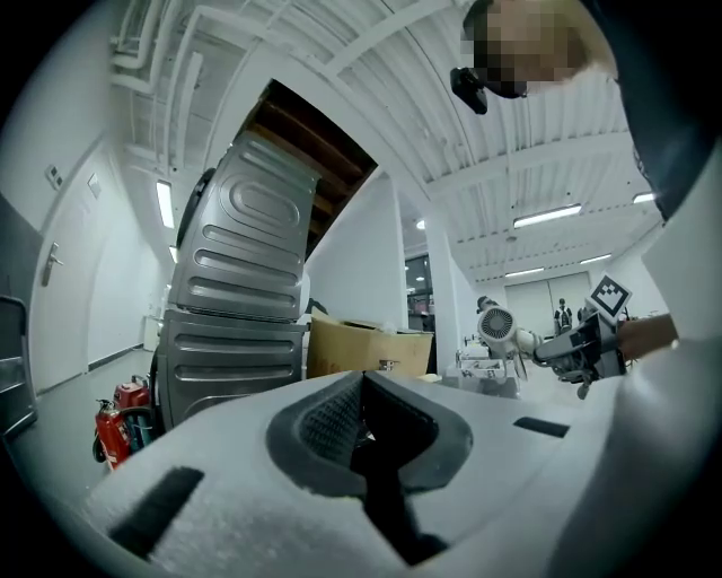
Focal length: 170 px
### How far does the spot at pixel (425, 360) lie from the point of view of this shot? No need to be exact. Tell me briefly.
Estimated at 0.9m.

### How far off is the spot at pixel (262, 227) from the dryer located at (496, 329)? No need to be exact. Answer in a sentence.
My estimate is 0.8m.

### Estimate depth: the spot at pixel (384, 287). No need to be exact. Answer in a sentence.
The depth is 1.4m.

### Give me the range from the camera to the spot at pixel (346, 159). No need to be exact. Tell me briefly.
1.5m.

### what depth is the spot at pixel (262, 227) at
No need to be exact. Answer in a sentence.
I'd estimate 0.6m.

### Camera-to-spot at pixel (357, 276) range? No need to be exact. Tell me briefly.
Close to 1.7m.

